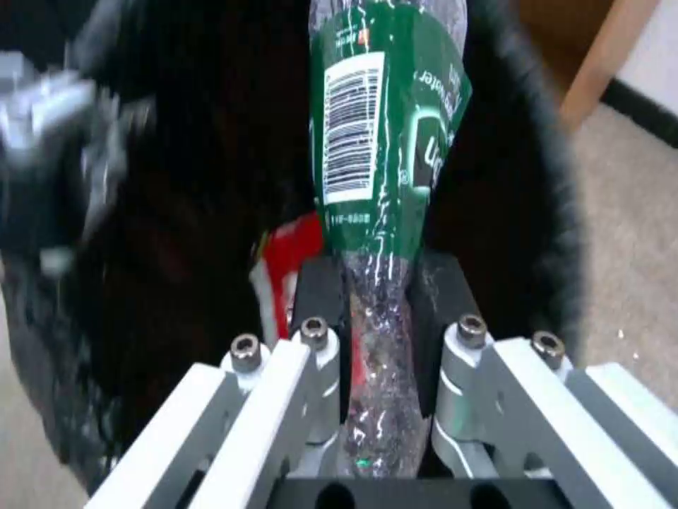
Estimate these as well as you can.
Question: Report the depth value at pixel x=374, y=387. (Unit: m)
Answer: Approximately 0.110 metres.

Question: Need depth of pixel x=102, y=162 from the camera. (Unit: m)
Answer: Depth: 0.140 metres.

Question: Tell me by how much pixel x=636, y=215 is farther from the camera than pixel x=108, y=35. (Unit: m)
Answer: 0.553 metres more distance.

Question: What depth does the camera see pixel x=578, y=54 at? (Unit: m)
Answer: Looks like 0.619 metres.

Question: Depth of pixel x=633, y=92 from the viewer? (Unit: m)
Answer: Depth: 0.813 metres.

